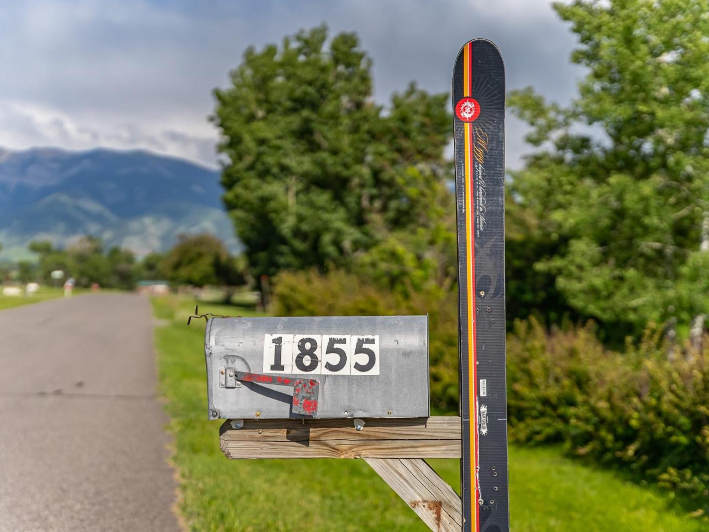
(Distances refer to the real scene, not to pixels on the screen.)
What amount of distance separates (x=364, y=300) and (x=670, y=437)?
757cm

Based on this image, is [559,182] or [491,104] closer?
[491,104]

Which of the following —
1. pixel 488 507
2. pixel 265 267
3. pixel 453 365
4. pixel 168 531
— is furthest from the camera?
pixel 265 267

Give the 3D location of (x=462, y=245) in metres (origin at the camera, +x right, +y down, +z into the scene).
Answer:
(0.50, -0.10, 2.62)

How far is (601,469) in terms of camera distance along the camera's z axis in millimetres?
7074

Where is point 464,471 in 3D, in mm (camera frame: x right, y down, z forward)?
(502, 938, 2590)

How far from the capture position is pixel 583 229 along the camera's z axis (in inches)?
498

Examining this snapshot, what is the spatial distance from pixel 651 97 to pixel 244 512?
36.2ft

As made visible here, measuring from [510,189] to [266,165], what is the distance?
18454 millimetres

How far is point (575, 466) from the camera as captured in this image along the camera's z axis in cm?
726

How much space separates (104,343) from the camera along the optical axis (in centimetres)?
1800

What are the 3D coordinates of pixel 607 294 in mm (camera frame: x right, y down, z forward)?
(5577, 627, 12483)

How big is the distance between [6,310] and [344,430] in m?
21.9

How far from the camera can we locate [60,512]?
4.88 m

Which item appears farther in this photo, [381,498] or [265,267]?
[265,267]

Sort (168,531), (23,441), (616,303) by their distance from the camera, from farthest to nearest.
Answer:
(616,303)
(23,441)
(168,531)

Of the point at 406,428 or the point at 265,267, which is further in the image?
the point at 265,267

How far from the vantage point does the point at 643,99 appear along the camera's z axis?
458 inches

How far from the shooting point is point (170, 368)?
42.8 ft

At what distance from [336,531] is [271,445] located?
8.74 feet

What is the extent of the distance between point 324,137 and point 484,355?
96.6 feet

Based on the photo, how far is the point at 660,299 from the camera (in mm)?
11607

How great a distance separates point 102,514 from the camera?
16.1 ft
